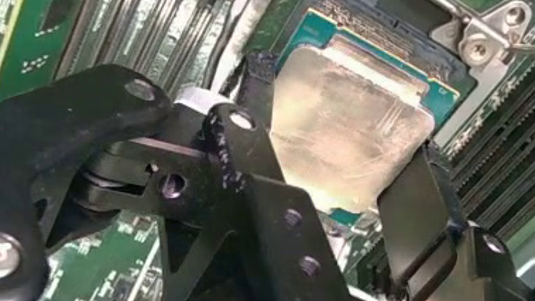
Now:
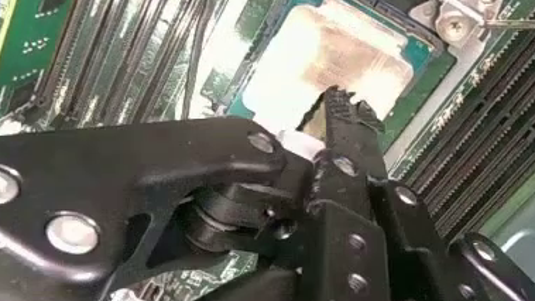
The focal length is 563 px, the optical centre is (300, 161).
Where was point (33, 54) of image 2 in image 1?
[32, 73]
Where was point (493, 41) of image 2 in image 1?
[516, 64]
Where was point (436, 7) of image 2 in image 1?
[460, 29]
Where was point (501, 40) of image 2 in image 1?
[525, 63]
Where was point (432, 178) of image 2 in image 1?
hidden
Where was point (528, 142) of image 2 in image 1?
out of view
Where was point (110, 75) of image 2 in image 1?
hidden
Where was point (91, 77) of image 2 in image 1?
hidden
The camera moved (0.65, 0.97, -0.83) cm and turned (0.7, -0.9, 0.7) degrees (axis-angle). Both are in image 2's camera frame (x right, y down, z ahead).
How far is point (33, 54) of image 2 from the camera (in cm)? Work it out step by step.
Same point in image 1: (32, 73)
Lens distortion: small
Without the rotation = (32, 73) rotated by (-0.7, 0.9, -0.7) degrees = (42, 84)
Disparity in y = 84 - 54 = 30 px
Pixels from centre = 84 - 161 = -77 px
Depth = (focal length * move down - pixels from centre * move ahead) / disparity = (563 * 0.97 - (-77) * (-0.83)) / 30 = (546.11 - 63.91) / 30 = 482.2 / 30 = 16.1 cm
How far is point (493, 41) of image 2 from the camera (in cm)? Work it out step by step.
Same point in image 1: (516, 64)
Lens distortion: small
Without the rotation = (516, 64) rotated by (-0.7, 0.9, -0.7) degrees = (525, 68)
Disparity in x = 525 - 493 = 32 px
Pixels from centre = 525 - 300 = 225 px
Depth = (focal length * move right - pixels from centre * move ahead) / disparity = (563 * 0.65 - 225 * (-0.83)) / 32 = (365.95 - (-186.75)) / 32 = 552.7 / 32 = 17.3 cm
